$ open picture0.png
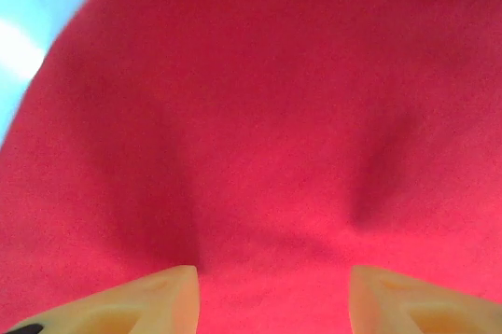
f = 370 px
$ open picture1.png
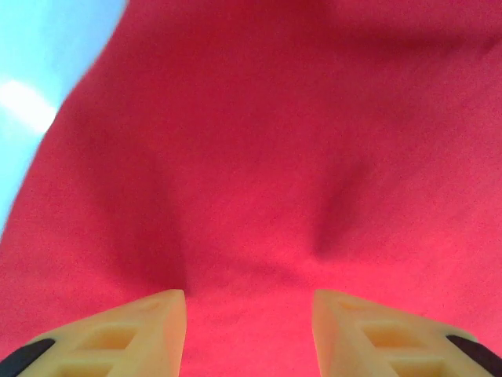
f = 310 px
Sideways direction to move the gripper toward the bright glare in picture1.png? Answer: Left.
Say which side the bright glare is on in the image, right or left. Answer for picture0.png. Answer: Left.
